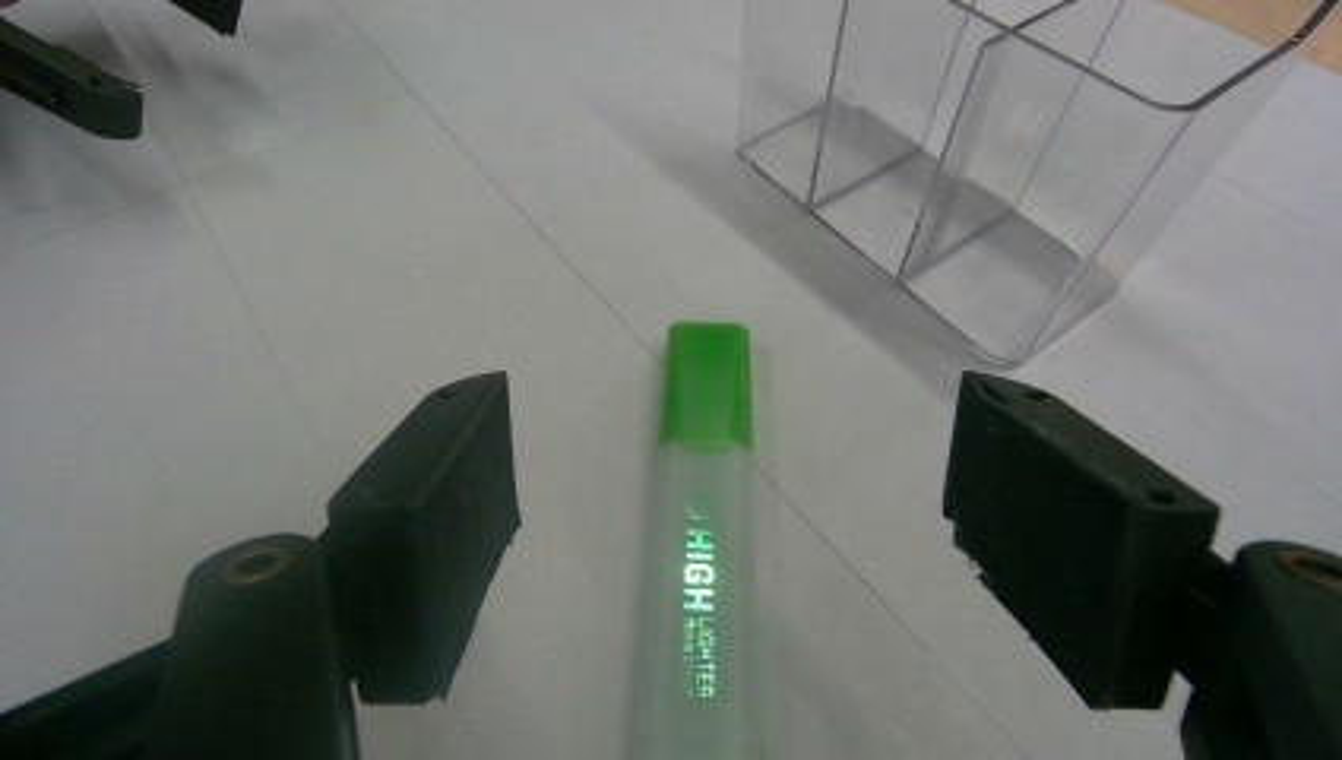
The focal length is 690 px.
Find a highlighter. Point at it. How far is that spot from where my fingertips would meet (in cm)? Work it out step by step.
Where the fingertips would meet: pixel (724, 419), depth ≈ 11.2 cm
Highlighter: pixel (697, 524), depth ≈ 16.0 cm
Forward = object depth - fingertip depth = 16.0 - 11.2 = 4.8 cm
Right of the fingertips ≈ -0.2 cm
Down from the fingertips ≈ 2.7 cm
Total distance = sqrt(forward^2 + right^2 + down^2) = sqrt(4.8^2 + (-0.2)^2 + 2.7^2) = 5.5 cm
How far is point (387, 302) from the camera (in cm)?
21.8
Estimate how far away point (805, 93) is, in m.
0.209
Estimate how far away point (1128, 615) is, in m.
0.067
